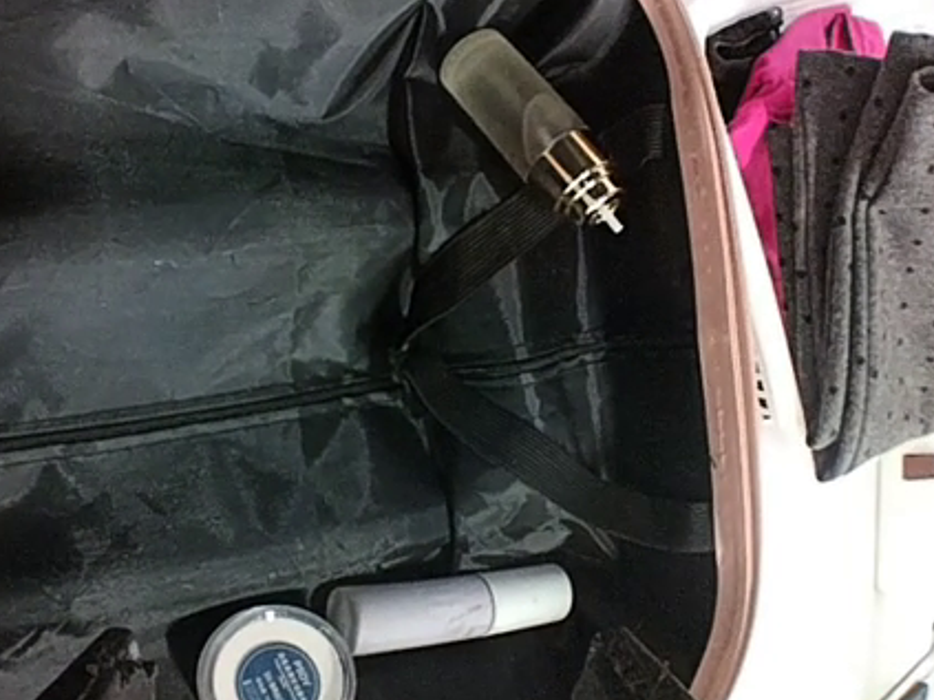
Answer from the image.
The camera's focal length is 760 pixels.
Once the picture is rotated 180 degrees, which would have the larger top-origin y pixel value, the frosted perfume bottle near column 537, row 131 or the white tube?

The frosted perfume bottle.

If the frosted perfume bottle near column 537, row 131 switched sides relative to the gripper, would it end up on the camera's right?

No.

